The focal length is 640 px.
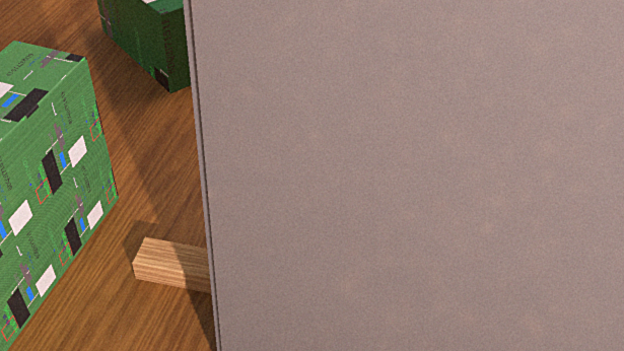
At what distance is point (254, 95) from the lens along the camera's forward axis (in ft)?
0.907

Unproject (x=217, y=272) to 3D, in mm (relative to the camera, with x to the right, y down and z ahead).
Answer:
(-56, 57, 372)

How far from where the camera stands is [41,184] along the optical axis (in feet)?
1.483

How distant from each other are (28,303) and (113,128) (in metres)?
0.227

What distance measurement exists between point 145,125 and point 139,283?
202 mm

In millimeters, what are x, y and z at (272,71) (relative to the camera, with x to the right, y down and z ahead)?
(-17, -43, 266)

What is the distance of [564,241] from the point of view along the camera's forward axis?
0.990 feet

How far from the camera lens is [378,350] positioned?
0.395 meters

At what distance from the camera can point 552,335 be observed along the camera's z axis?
35.1 centimetres

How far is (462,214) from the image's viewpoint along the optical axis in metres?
0.302

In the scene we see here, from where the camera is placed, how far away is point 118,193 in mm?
582

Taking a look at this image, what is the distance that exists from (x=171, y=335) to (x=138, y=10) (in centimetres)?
35.5

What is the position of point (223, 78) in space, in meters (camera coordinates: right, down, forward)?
(-0.038, -0.042, 0.273)

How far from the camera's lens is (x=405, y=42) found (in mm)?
245

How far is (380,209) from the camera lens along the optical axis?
31.0 cm
